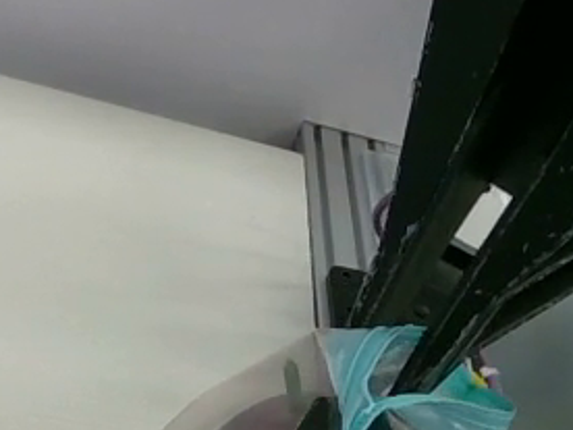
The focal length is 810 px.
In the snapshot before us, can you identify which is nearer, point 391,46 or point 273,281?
point 273,281

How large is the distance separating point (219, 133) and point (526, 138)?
0.60 m

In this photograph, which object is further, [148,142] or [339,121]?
[339,121]

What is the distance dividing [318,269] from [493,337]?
481mm

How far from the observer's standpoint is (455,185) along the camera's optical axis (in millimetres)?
189

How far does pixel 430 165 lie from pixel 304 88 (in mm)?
639

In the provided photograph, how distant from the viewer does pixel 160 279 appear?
618 mm

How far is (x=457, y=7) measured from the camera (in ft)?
0.58

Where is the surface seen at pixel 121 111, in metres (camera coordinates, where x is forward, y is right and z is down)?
(0.759, -0.148, -0.092)

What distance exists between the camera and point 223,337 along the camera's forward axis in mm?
594

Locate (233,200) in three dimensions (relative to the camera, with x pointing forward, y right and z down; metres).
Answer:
(0.716, -0.045, -0.011)

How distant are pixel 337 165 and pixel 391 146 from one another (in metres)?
0.09

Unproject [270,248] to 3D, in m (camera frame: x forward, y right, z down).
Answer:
(0.686, -0.012, 0.029)

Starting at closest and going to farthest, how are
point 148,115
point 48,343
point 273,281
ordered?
point 48,343, point 273,281, point 148,115

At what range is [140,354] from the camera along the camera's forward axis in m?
0.56

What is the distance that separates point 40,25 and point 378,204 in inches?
13.52

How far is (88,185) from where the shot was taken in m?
0.67

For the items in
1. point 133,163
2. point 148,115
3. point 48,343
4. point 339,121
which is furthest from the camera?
point 339,121

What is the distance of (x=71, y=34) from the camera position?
0.76 m

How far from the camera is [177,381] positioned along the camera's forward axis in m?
0.55

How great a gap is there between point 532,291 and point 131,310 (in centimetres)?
42.0

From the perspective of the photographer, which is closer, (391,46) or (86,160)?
(86,160)

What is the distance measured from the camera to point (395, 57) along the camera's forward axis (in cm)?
80.4
